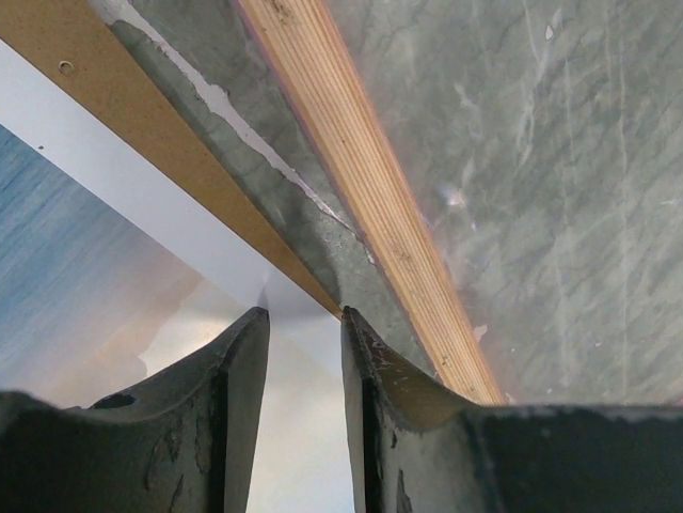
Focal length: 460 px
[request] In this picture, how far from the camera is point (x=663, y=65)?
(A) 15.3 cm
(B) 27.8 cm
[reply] A
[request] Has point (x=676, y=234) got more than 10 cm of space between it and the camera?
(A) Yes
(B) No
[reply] A
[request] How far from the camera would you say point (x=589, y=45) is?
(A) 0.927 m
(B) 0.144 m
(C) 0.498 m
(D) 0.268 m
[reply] B
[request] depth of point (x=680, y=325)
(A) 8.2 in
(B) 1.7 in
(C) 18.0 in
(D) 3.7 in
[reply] A
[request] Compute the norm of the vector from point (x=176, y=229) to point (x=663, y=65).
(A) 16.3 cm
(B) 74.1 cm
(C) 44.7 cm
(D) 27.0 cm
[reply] A
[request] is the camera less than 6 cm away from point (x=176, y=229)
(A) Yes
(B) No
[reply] B
